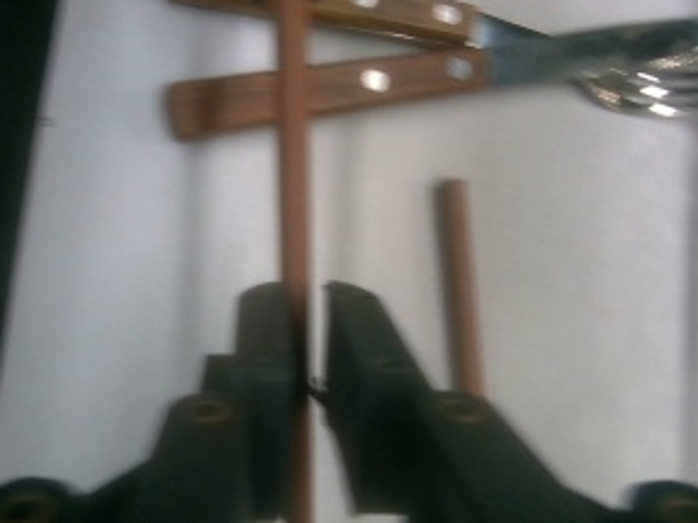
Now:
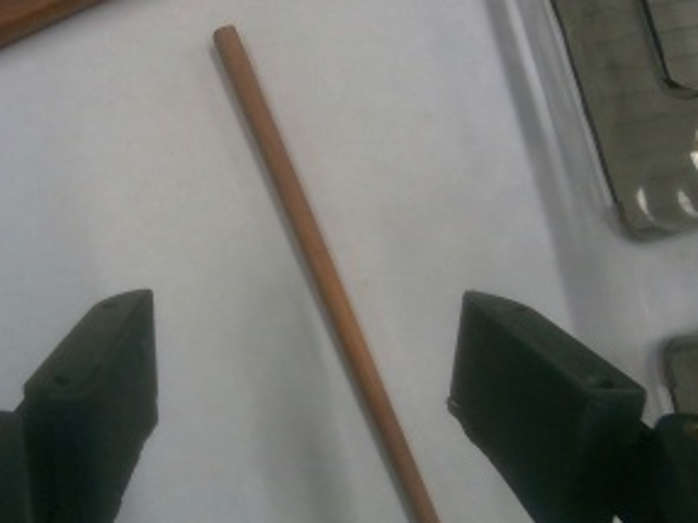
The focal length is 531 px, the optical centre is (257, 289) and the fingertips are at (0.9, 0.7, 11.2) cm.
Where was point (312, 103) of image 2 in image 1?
[508, 269]
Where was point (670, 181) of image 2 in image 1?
out of view
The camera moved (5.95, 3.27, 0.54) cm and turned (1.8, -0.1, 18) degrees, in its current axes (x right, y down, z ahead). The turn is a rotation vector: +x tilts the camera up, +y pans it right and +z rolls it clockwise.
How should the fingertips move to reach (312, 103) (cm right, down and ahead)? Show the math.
Same point in image 1: (508, 269)
Lens distortion: small
Without the rotation = (508, 269) rotated by (-1.8, 0.1, -18) degrees = (493, 209)
Disparity in x = 493 − 312 = 181 px
Pixels from centre = 493 − 257 = 236 px
Depth = (focal length × move right − pixels from centre × move ahead) / disparity = (531 × 5.95 − 236 × 0.54) / 181 = (3159.45 − 127.44) / 181 = 3032.01 / 181 = 16.8 cm
Right of the camera = (x − centre x) × depth / focal length = (312 − 257) × 16.8 / 531 = 1.7 cm
Down from the camera = (y − centre y) × depth / focal length = (103 − 289) × 16.8 / 531 = -5.9 cm
From the fingertips = (right, down, depth) − fingertips = (1.7, -5.9, 16.8) − (0.9, 0.7, 11.2) = (0.8, -6.6, 5.6) cm
Between the fingers? no
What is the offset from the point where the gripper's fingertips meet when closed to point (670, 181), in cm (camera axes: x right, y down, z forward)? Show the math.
Same point in image 1: out of view, so can't triangulate
Estimated depth ≈ 15.0 cm
Right of the camera = (x − centre x) × depth / focal length = (670 − 257) × 15.0 / 531 = 11.7 cm
Down from the camera = (y − centre y) × depth / focal length = (181 − 289) × 15.0 / 531 = -3.1 cm
From the fingertips = (right, down, depth) − fingertips = (11.7, -3.1, 15.0) − (0.9, 0.7, 11.2) = (10.8, -3.8, 3.8) cm
Between the fingers? no
